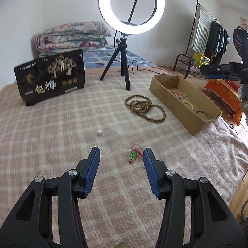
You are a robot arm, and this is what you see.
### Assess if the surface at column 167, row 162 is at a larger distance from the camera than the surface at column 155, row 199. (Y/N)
Y

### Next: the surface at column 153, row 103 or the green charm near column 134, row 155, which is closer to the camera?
The green charm near column 134, row 155

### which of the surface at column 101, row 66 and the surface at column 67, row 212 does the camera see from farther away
The surface at column 101, row 66

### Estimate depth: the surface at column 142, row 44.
61 inches

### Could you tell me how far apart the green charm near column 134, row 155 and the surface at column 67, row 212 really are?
8 inches

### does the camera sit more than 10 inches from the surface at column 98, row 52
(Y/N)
Y

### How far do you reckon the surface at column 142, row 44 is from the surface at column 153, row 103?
66 inches

